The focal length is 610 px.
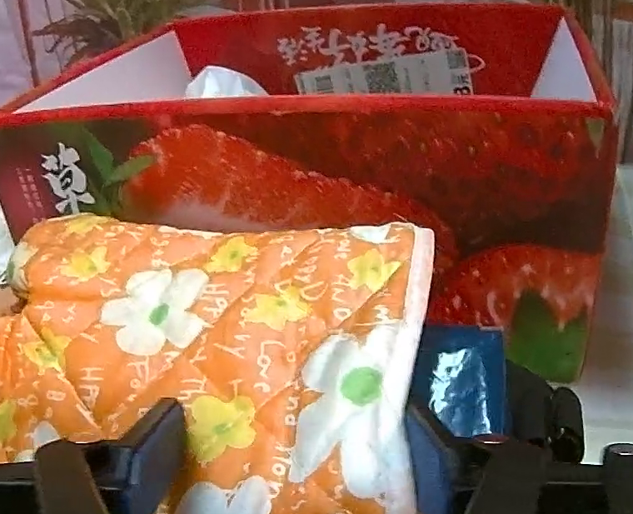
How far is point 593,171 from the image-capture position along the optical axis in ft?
0.697

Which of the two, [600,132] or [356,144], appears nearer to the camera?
[600,132]

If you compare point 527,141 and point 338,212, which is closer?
point 527,141

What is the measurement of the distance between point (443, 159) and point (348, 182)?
4.0cm

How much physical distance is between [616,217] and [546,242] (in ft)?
0.636

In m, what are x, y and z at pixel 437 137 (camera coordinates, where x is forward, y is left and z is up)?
(0.226, -0.045, 0.044)

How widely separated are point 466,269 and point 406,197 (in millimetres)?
39

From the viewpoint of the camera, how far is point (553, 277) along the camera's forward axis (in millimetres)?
241

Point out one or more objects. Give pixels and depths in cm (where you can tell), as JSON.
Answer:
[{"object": "small dark blue packet", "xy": [464, 378]}, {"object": "box", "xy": [318, 182], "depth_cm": 25.2}]

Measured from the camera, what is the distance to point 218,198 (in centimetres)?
27.0

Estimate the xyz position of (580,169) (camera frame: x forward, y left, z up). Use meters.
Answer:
(0.214, -0.097, 0.032)

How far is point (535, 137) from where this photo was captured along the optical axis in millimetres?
213

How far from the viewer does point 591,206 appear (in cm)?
22.0

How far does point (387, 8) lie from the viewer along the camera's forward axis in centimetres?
42.3

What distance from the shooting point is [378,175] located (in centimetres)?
24.2

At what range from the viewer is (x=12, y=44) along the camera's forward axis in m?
0.797

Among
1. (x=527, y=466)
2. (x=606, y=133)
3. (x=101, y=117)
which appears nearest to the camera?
(x=527, y=466)

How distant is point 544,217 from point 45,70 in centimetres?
77.8
